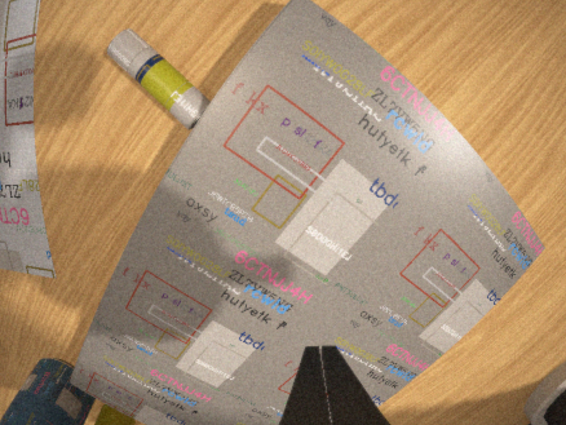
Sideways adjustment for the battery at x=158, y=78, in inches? Left 2.3 inches.
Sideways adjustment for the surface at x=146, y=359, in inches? Left 3.3 inches.
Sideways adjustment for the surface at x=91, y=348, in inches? Left 4.7 inches.
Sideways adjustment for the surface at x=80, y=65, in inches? Left 4.0 inches.
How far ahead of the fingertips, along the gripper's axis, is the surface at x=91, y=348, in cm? 4.4 centimeters.
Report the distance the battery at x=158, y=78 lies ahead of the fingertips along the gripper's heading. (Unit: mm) 46 millimeters.
